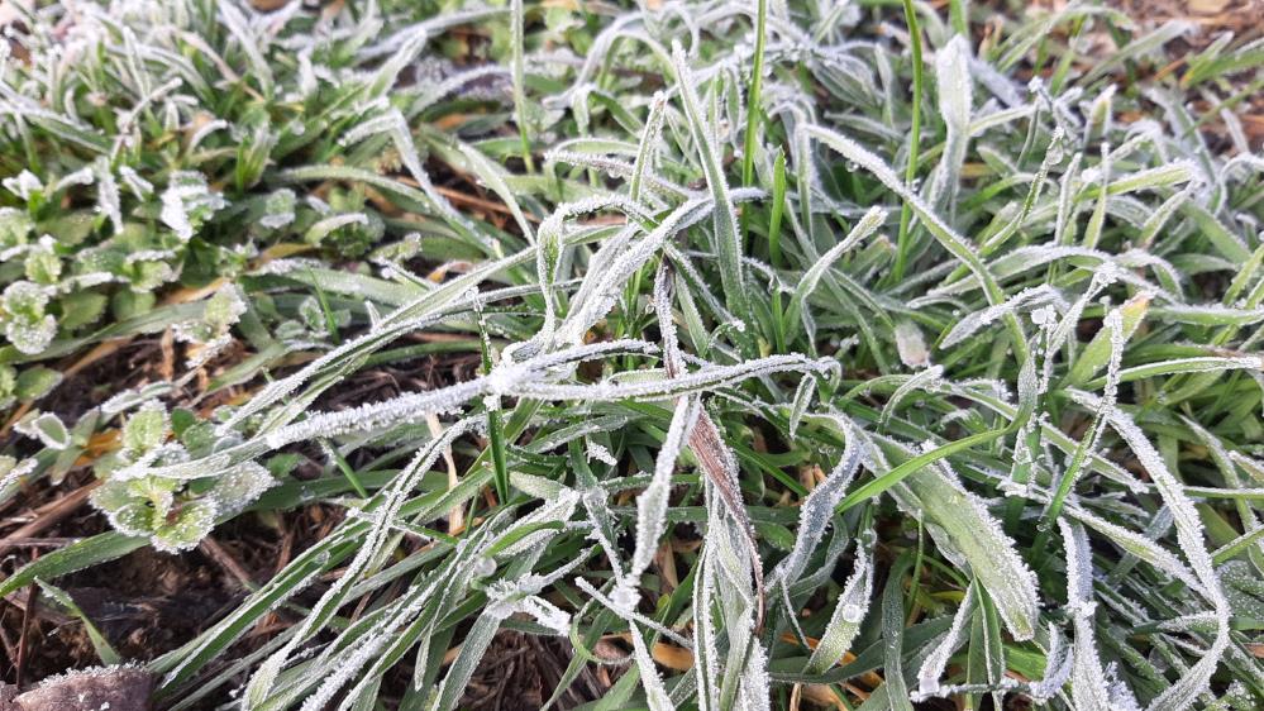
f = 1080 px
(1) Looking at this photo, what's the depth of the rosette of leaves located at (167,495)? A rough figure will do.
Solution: 25 cm, roughly.
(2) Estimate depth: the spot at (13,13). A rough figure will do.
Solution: Approximately 36 cm.
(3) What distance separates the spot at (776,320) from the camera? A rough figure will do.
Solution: Somewhere near 26 cm.
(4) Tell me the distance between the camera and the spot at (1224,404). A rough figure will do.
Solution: Its depth is about 27 cm.
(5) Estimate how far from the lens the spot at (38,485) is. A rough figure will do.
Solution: Roughly 28 cm.
